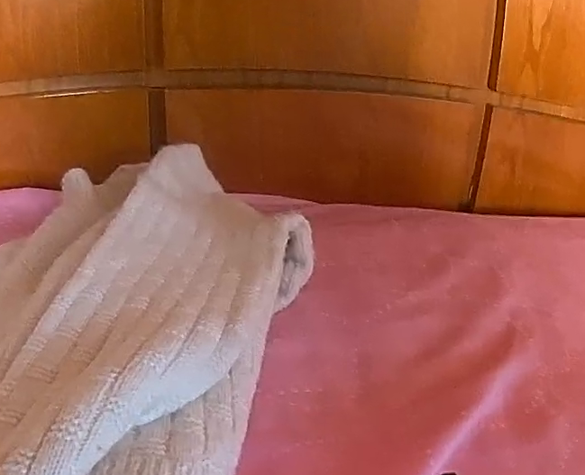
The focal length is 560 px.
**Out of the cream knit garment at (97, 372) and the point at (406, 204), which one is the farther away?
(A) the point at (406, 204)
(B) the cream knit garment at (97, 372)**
A

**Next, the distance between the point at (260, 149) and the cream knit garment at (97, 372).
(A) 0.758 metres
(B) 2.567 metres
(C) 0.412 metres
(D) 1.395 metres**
C

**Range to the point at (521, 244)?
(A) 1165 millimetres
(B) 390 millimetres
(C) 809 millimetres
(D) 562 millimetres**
D

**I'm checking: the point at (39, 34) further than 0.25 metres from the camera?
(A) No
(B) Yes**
B

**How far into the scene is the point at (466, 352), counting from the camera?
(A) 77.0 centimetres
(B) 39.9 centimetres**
B

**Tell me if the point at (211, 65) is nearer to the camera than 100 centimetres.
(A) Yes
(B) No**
A

